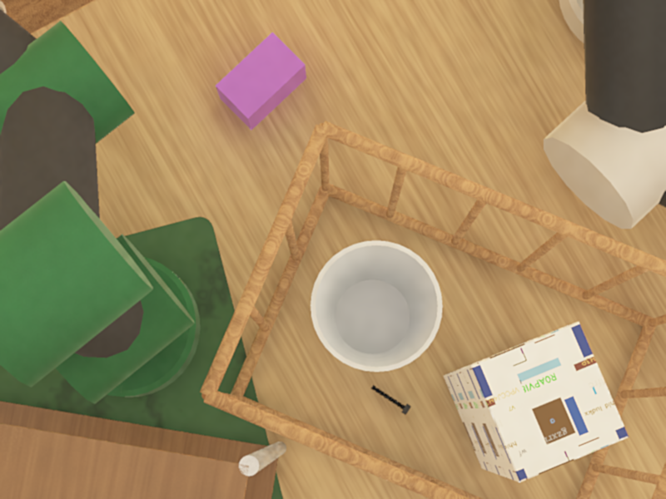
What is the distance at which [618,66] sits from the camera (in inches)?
29.45

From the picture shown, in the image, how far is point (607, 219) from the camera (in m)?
0.834

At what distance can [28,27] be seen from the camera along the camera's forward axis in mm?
1492

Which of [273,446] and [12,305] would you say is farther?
[273,446]

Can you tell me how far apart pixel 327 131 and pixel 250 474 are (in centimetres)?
22.3

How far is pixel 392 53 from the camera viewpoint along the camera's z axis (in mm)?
920

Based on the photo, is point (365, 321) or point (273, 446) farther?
point (365, 321)

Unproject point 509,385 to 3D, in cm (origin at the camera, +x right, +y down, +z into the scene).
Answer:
(10.1, 7.8, 70.1)

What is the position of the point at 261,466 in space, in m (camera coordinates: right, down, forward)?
(-0.034, 0.105, 0.593)

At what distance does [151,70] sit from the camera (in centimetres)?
91.9

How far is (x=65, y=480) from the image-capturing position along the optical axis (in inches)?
22.35

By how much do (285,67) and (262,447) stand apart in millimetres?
272

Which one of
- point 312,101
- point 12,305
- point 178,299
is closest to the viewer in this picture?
point 12,305

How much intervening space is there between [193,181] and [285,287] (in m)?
0.106

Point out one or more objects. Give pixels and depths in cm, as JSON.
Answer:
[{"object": "box", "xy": [536, 405], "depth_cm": 70.0}, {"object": "cup", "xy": [376, 306], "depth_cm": 88.8}]

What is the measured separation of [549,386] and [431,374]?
194mm

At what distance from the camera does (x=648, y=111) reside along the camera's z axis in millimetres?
764

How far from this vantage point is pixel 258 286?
693mm
